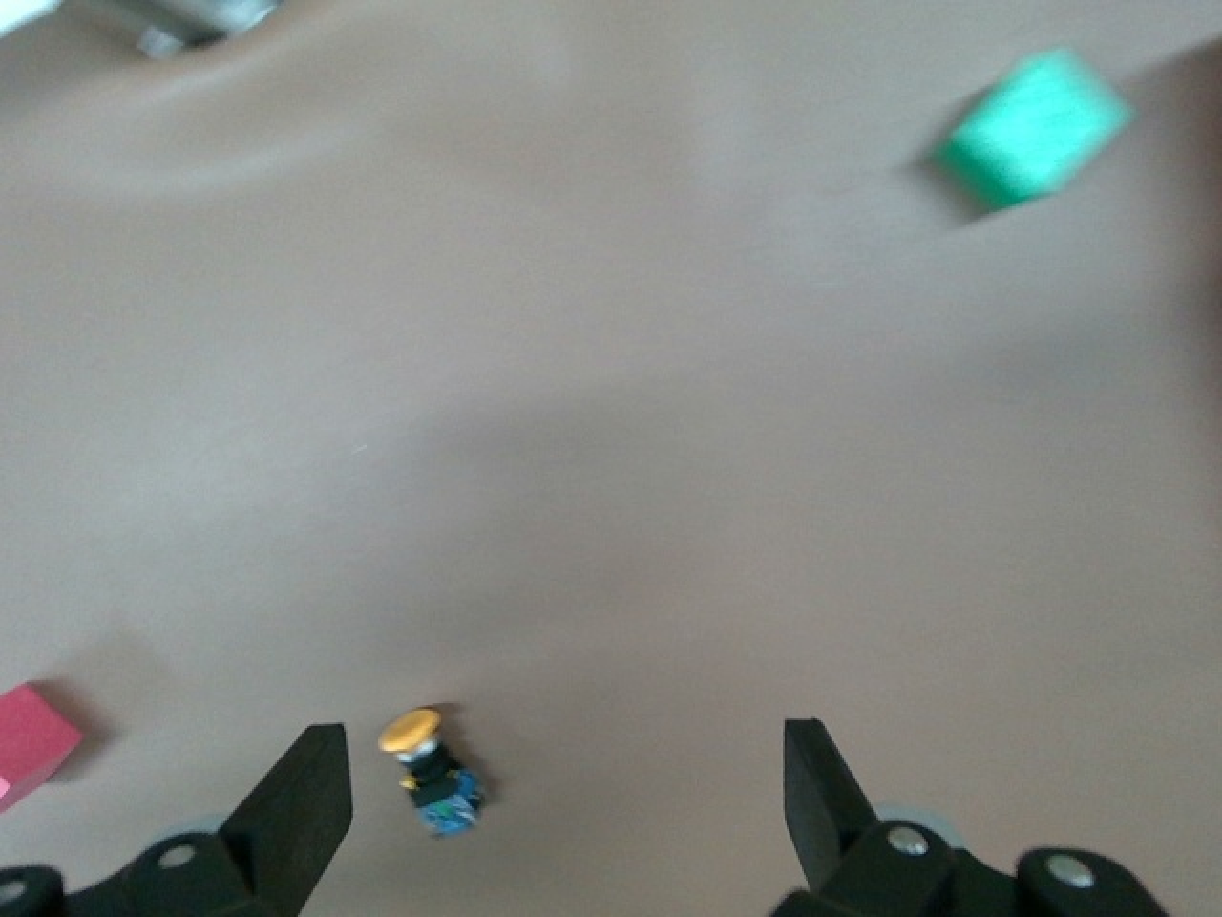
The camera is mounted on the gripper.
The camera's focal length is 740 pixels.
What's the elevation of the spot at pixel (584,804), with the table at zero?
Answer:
0.0 inches
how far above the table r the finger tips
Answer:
11.5 inches
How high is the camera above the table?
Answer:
17.2 inches
